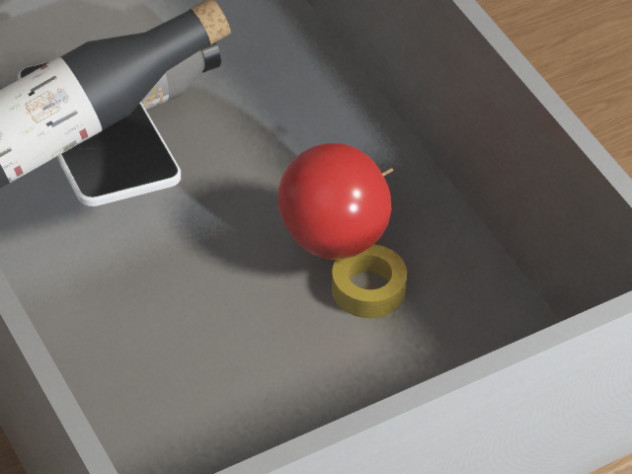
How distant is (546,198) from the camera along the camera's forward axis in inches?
52.67

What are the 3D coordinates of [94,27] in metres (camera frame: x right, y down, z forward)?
(-0.179, -0.170, 1.574)

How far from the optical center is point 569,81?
155.0 centimetres

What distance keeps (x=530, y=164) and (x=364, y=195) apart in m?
0.116

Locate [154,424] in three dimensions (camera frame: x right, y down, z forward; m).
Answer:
(-0.109, 0.127, 1.321)

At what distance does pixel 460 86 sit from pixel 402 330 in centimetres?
18.0

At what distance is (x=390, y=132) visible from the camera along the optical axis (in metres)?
1.504

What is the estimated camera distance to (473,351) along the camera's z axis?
136.7cm

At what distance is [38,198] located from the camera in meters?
1.452

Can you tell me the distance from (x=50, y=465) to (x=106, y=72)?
0.991 ft

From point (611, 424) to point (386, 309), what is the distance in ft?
0.636

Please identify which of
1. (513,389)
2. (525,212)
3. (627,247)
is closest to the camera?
(513,389)

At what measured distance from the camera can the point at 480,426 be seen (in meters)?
1.184

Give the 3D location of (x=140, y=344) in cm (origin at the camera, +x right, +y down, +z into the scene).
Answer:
(-12.3, 7.5, 136.5)

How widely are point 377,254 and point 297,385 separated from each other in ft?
0.393

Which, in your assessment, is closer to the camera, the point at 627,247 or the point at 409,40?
the point at 627,247

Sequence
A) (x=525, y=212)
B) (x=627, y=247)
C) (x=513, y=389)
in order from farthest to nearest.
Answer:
(x=525, y=212) > (x=627, y=247) > (x=513, y=389)

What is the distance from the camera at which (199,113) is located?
1514 millimetres

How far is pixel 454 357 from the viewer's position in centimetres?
136.3

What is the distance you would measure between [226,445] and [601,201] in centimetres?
29.9

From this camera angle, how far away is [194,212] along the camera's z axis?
1.446 meters
